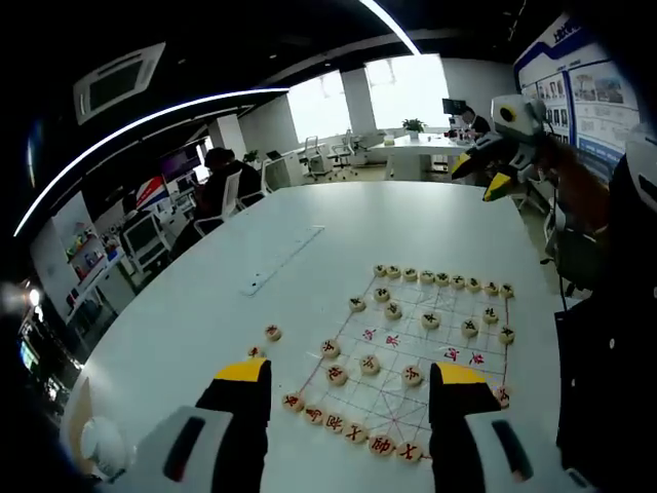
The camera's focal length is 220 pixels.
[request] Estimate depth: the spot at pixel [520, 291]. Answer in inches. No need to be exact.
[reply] about 11 in
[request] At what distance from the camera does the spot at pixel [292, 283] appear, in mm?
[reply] about 438 mm
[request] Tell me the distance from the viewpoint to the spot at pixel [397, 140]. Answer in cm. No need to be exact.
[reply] about 250 cm
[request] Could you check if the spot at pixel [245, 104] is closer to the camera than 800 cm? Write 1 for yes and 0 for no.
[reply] 1
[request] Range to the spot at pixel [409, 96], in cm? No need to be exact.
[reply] about 311 cm
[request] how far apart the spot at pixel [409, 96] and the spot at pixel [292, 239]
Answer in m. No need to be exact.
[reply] about 4.31 m
